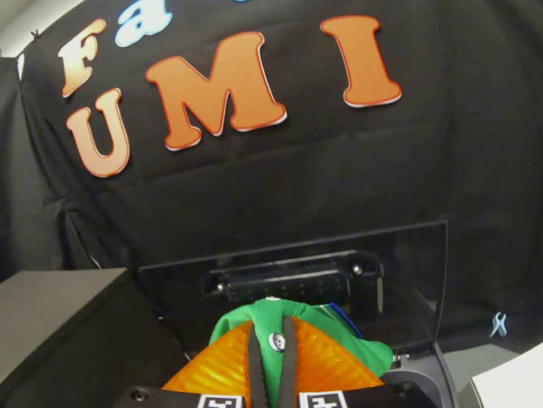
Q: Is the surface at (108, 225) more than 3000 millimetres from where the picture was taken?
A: no
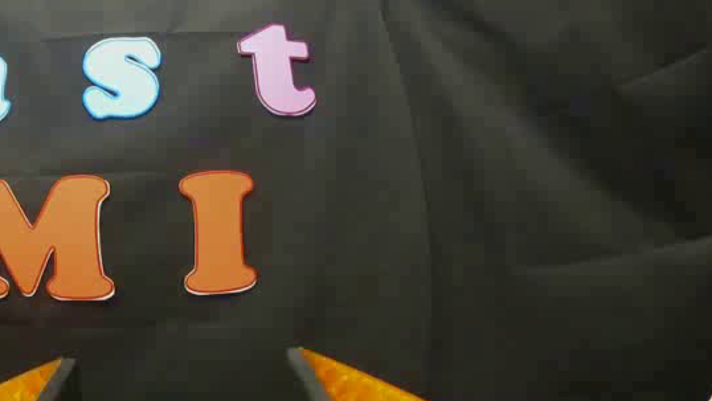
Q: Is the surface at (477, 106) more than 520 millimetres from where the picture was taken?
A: yes
